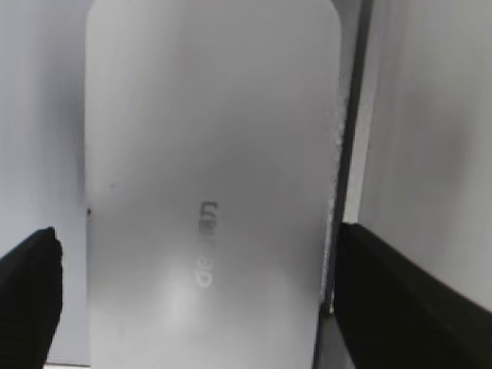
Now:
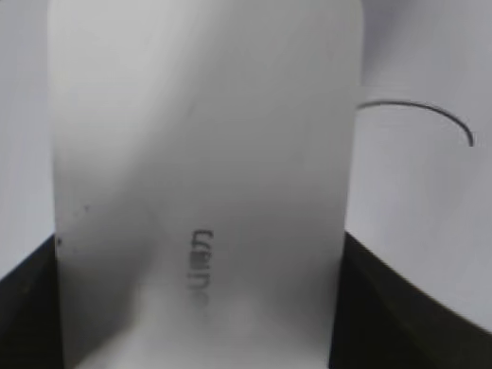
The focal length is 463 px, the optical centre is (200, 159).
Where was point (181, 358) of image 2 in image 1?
out of view
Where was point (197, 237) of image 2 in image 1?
moved
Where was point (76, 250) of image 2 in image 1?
moved
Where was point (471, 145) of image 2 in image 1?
out of view
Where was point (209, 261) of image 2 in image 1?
moved
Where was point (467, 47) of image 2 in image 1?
out of view
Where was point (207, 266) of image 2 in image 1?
moved
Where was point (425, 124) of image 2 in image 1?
out of view
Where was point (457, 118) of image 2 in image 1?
out of view
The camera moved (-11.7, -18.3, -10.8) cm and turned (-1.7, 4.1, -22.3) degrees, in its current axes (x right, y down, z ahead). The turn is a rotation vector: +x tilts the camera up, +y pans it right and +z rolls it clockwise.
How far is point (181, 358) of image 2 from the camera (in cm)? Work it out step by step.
Match in image 1: out of view, so can't triangulate
Estimated depth ≈ 10.5 cm
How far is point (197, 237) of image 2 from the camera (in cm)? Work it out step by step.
Match in image 1: it moved, so can't triangulate
Estimated depth ≈ 10.0 cm
